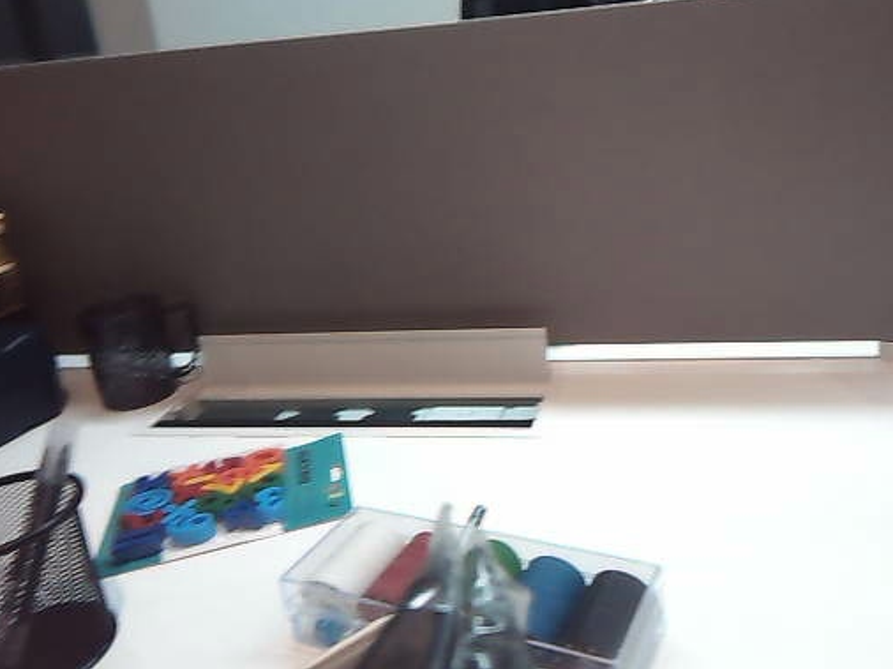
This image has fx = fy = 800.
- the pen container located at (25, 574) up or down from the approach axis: down
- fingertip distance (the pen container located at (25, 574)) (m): 0.449
